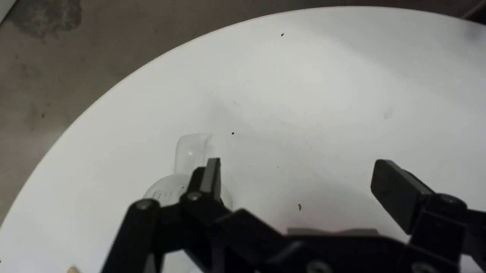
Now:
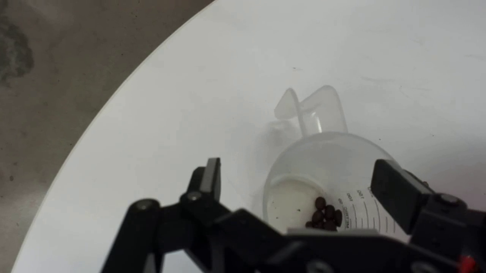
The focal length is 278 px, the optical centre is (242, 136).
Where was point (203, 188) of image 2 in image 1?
on the gripper
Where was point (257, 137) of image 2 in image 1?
[199, 143]
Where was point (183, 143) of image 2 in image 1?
[149, 134]
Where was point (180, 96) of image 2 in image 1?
[155, 101]
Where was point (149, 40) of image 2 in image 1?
[182, 24]
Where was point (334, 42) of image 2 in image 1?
[271, 90]
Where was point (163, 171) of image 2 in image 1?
[131, 150]
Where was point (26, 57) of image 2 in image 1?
[76, 15]
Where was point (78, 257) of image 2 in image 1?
[64, 191]
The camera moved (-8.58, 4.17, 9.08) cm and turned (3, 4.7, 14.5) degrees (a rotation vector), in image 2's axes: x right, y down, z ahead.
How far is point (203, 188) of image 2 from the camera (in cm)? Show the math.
Same point in image 1: it moves with the camera, so can't triangulate
Depth ≈ 12.3 cm
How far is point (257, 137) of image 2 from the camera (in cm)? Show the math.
Same point in image 1: (199, 143)
Lens distortion: small
Without the rotation = (199, 143) rotated by (-3, -4.7, -14.5) degrees = (180, 171)
Shift in x = 180 − 257 = -77 px
Pixels from centre = 180 − 242 = -62 px
Depth = (focal length × move right − pixels from centre × move ahead) ÷ shift = (278 × (-8.58) − (-62) × 9.08) ÷ (-77) = (-2385.24 − (-562.96)) ÷ (-77) = -1822.28 ÷ (-77) = 23.7 cm
